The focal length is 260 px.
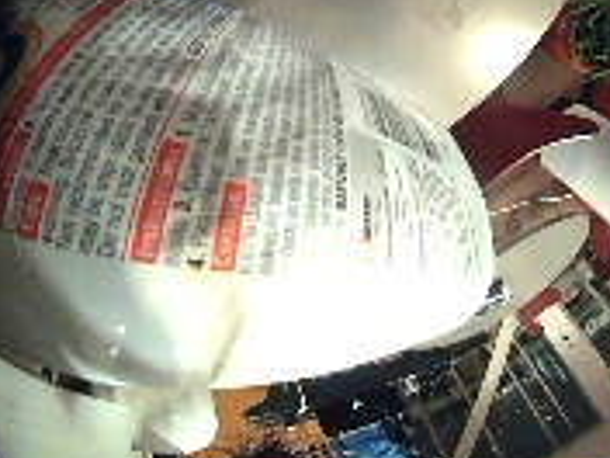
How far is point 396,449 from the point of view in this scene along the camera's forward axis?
1093mm

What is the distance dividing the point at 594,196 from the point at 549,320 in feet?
8.726

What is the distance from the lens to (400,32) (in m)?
0.216

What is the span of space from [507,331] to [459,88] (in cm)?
385.8

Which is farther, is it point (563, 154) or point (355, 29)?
point (563, 154)

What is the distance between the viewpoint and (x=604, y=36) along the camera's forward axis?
1.108ft

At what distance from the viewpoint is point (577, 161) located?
0.867 meters

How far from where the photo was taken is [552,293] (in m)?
1.625

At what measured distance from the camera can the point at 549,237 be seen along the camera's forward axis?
0.578m

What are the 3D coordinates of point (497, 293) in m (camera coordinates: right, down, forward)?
(0.595, 0.223, 0.668)

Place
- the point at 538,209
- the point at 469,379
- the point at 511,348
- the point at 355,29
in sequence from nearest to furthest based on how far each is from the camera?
the point at 355,29
the point at 538,209
the point at 511,348
the point at 469,379

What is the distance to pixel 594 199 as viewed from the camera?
77.8 centimetres

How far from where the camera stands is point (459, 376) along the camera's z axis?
361.5 centimetres

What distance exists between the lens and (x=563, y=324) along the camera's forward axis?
2.130 meters

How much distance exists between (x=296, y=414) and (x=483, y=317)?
0.900 metres

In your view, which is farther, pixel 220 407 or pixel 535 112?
pixel 220 407

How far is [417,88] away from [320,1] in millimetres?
146

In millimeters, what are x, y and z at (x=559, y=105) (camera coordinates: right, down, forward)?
(1513, -798, 982)

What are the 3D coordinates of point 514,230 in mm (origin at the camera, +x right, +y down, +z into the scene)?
(1877, 40, 1855)

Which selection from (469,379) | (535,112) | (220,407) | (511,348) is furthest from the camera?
(469,379)

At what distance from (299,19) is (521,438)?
5354 mm

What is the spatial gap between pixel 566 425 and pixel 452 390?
6.694 ft

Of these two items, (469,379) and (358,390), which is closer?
(358,390)
